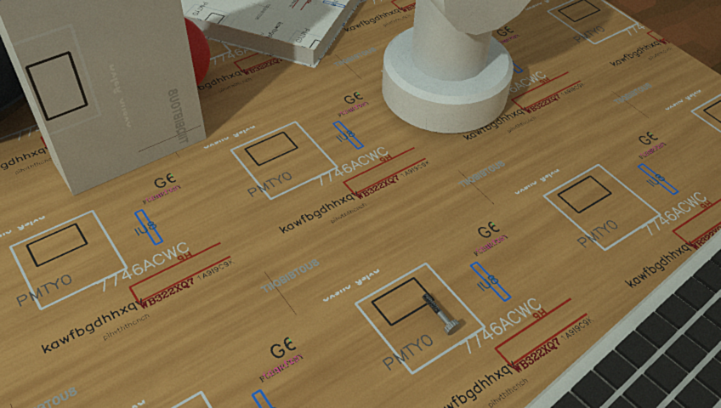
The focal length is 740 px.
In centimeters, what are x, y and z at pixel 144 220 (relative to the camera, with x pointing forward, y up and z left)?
(47.2, -1.1, 13.8)

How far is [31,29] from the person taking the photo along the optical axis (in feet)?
1.289

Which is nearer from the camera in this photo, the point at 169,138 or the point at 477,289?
the point at 477,289

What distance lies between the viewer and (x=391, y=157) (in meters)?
0.515

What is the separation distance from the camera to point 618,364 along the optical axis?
394mm

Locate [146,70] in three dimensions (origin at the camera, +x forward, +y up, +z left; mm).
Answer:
(454, 82, 132)

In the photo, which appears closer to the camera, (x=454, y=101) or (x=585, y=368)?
(x=585, y=368)

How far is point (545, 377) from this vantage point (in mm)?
406

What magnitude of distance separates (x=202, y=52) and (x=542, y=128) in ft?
0.827

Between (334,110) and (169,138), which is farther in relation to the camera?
(334,110)

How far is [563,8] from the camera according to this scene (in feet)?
2.098

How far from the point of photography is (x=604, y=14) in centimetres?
63.4

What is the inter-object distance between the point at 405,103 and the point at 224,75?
14.7cm

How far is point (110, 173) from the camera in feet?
1.609

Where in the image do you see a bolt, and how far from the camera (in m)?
(449, 324), 0.417 m

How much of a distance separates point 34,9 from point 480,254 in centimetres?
29.0

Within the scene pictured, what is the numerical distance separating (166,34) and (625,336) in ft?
1.048

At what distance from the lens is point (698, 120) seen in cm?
54.8
